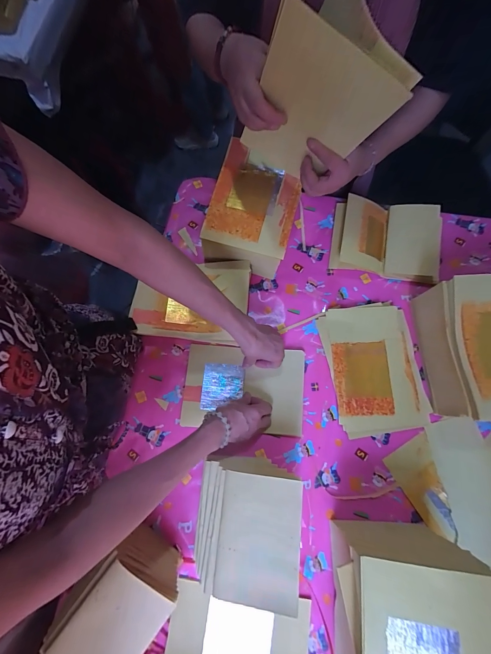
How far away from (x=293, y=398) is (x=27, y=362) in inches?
17.44

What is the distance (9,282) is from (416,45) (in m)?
0.634

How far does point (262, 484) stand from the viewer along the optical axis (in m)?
0.421

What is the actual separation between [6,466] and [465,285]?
62.3 centimetres

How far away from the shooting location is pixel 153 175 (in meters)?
1.787

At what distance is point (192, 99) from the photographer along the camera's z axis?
1393 millimetres

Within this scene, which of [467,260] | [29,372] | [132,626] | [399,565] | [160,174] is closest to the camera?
[29,372]

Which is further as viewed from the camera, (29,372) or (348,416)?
(348,416)

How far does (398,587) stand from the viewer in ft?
1.158

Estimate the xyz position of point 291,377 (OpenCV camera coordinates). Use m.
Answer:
(0.091, 0.099, 0.571)

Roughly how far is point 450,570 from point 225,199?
0.643 m

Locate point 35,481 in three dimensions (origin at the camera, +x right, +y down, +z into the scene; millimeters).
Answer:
(-182, 134, 251)

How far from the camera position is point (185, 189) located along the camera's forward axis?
68.1 cm

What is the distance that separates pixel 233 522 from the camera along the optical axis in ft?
1.363

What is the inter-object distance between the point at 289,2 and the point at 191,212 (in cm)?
41.9

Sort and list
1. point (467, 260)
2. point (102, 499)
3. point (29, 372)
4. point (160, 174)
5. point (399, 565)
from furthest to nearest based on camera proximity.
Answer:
point (160, 174)
point (467, 260)
point (399, 565)
point (102, 499)
point (29, 372)

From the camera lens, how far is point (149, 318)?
570mm

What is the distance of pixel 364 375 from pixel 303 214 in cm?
38.2

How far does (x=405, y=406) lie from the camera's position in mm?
557

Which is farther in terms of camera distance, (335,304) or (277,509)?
(335,304)

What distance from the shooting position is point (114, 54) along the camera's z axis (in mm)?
1380

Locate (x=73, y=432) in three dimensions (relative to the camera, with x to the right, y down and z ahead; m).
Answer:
(-0.183, 0.113, 0.307)

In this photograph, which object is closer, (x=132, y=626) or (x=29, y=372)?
(x=29, y=372)
